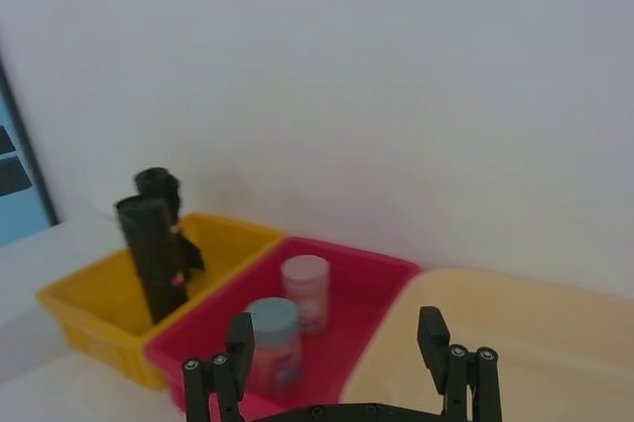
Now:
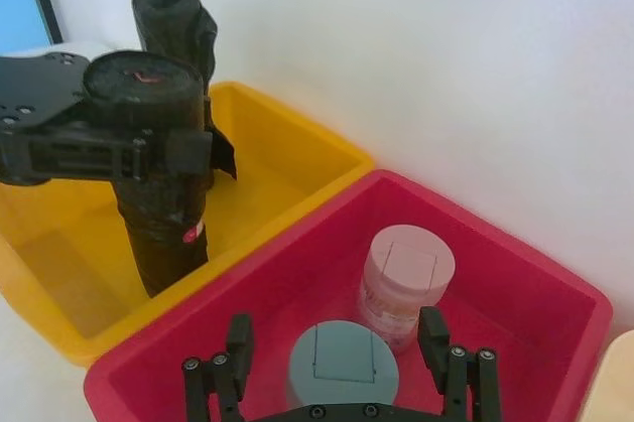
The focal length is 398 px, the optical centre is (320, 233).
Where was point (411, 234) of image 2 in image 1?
[303, 258]
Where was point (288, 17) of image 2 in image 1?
[217, 169]
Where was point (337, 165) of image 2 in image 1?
[264, 243]
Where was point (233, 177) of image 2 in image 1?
[202, 270]
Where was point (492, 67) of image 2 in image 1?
[322, 168]
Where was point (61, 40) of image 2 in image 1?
[57, 221]
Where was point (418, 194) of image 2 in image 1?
[311, 243]
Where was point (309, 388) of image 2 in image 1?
[253, 324]
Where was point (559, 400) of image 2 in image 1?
[385, 310]
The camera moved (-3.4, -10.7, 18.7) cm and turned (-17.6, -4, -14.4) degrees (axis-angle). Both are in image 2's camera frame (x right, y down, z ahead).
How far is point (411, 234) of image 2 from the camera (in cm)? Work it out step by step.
Match in image 1: (303, 258)
Lens distortion: small
Corrected for the turn = (303, 258) rotated by (17.6, 4, 14.4) degrees = (340, 133)
Parallax in y = 133 - 234 = -101 px
Pixels from centre = 133 - 233 = -100 px
Depth = (focal length * move down - pixels from centre * move ahead) / parallax = (398 * (-10.7) - (-100) * 18.7) / (-101) = (-4258.6 - (-1870)) / (-101) = -2388.6 / (-101) = 23.6 cm
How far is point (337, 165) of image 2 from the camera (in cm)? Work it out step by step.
Match in image 1: (264, 243)
Lens distortion: small
Corrected for the turn = (264, 243) rotated by (17.6, 4, 14.4) degrees = (305, 108)
Parallax in y = 108 - 165 = -57 px
Pixels from centre = 108 - 233 = -125 px
Depth = (focal length * move down - pixels from centre * move ahead) / parallax = (398 * (-10.7) - (-125) * 18.7) / (-57) = (-4258.6 - (-2337.5)) / (-57) = -1921.1 / (-57) = 33.7 cm
